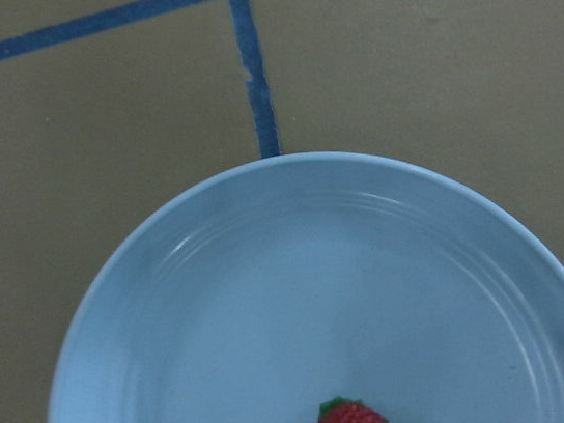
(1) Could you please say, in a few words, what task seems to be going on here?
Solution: Possibly picking or placing a red item
(2) So how far is the surface at (513, 145) from the plate at (229, 317) in centimeters? Roughly is fine.
Solution: 13 cm
(3) Work out how far the plate at (229, 317) is from the camera's viewpoint. (Unit: centimeters) Roughly is fine.
Solution: 19 cm
(4) Along the viewing direction, how far away is the surface at (253, 390) in centimeters? Roughly is fine.
Solution: 19 cm
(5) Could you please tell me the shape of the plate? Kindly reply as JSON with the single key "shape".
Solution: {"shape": "round"}
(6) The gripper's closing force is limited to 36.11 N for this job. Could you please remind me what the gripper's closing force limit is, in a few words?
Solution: 36.11 N
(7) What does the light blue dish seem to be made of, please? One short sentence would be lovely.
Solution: It seems to be made of smooth plastic.
(8) Which of the surface at (513, 145) or the surface at (78, 188) is the shorter distance from the camera?
Solution: the surface at (513, 145)
